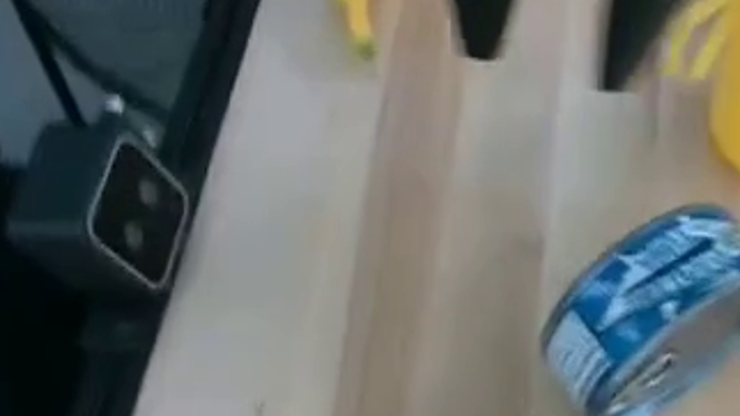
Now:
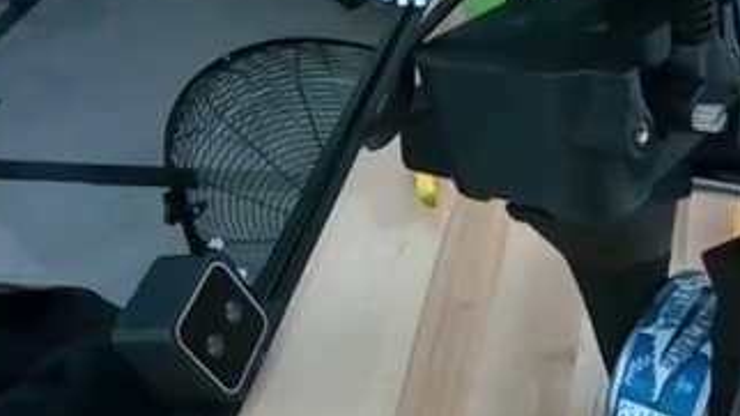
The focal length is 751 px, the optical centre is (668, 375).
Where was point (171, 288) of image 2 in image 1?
[74, 172]
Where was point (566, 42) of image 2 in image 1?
moved
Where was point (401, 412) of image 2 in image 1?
[354, 310]
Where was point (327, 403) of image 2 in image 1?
[269, 296]
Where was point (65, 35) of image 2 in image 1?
out of view
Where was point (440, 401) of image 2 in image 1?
[397, 298]
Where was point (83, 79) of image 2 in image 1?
out of view
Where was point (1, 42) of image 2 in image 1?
out of view
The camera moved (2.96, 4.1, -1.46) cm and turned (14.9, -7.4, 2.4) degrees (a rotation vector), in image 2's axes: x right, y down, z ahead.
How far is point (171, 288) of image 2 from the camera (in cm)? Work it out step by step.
Match in image 1: (74, 172)
Lens distortion: too large to triangulate
Depth ≈ 28.8 cm
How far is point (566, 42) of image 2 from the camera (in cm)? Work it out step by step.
Match in image 1: it moved, so can't triangulate
Depth ≈ 14.6 cm
